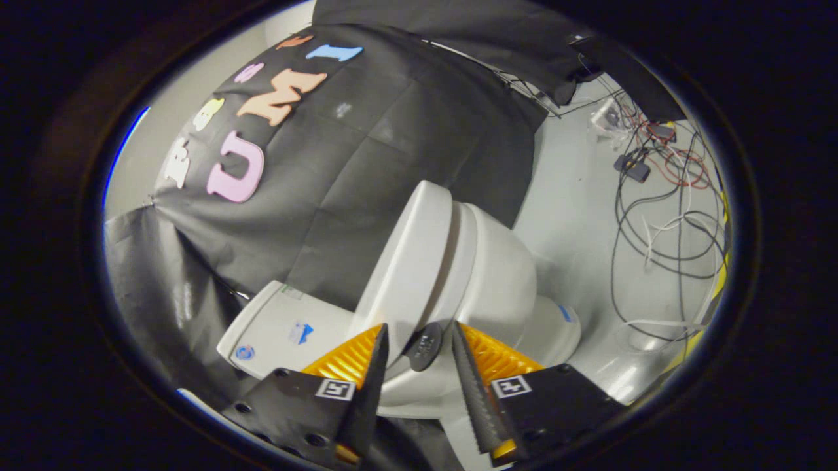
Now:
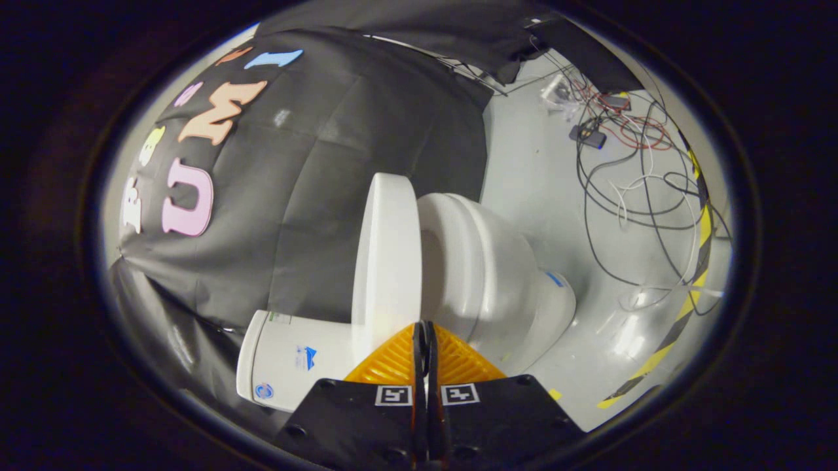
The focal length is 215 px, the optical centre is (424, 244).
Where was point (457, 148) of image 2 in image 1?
[503, 165]
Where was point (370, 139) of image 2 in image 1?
[418, 143]
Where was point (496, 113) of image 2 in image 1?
[547, 135]
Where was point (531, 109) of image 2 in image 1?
[581, 134]
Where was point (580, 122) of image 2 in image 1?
[626, 152]
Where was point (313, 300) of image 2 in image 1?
[330, 283]
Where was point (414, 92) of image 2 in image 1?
[469, 103]
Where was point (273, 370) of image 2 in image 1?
[264, 337]
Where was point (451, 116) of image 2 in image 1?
[502, 132]
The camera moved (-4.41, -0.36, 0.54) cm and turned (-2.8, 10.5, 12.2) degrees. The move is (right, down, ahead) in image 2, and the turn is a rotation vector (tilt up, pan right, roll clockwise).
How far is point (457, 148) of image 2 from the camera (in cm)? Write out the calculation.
Same point in image 1: (503, 165)
Lens distortion: too large to triangulate
Depth ≈ 73.0 cm
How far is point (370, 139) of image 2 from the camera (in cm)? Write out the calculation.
Same point in image 1: (418, 143)
Lens distortion: too large to triangulate
Depth ≈ 60.9 cm
